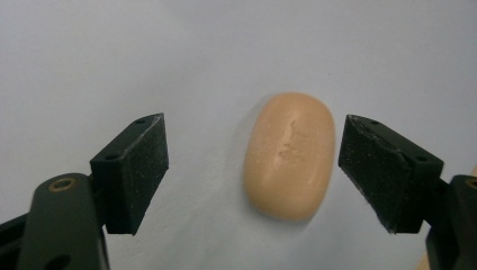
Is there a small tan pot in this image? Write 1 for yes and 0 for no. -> 0
Give the pixel coordinates of the soap. (Use 'not visible' if it's out of view.) -> (290, 155)
